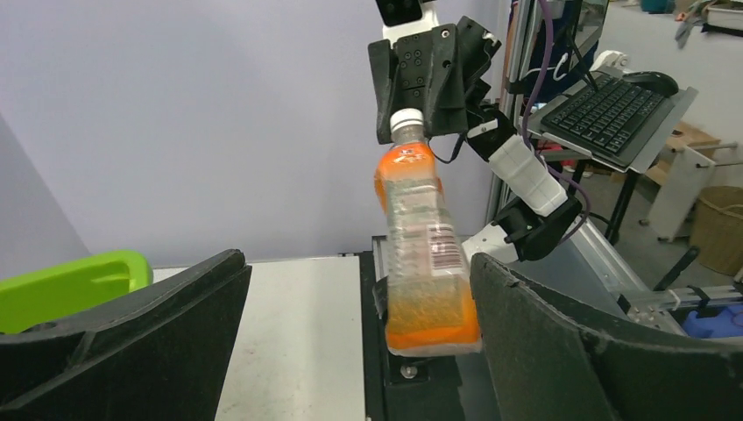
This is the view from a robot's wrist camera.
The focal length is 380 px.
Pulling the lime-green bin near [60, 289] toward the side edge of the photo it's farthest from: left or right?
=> Right.
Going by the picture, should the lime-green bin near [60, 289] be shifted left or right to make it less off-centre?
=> Right.
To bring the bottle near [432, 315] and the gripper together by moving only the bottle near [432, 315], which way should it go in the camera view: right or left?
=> Left.
